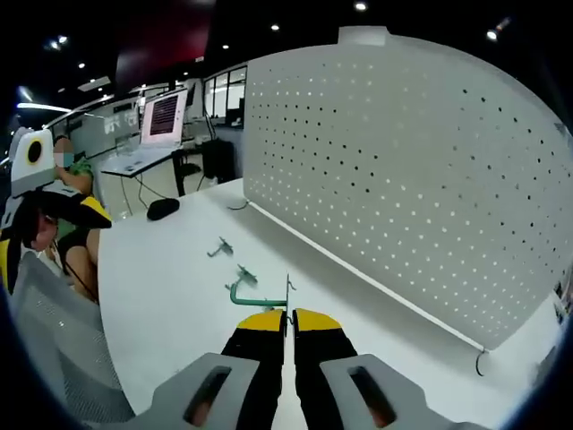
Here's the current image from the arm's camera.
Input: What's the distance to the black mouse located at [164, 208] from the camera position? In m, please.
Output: 0.412m
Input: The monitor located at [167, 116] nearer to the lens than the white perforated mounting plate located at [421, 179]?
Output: no
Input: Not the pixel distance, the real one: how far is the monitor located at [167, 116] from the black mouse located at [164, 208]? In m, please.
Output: 0.441m
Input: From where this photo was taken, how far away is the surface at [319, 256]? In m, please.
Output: 0.355m
